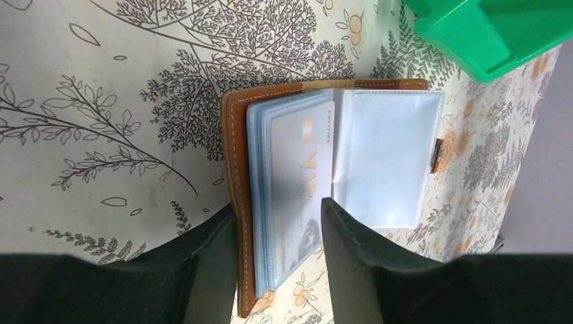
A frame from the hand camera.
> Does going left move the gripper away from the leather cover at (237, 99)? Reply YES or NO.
NO
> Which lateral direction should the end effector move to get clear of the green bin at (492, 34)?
Left
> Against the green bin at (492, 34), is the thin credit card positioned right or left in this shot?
Left
